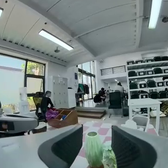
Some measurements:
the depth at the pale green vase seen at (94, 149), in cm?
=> 16.1 centimetres.
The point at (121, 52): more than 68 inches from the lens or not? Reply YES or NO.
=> YES.
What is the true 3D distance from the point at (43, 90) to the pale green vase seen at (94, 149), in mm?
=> 3945 millimetres.
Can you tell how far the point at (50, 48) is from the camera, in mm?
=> 3036 millimetres.
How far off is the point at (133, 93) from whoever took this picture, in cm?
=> 223.3 centimetres.
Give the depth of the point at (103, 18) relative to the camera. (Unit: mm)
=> 1611 millimetres.
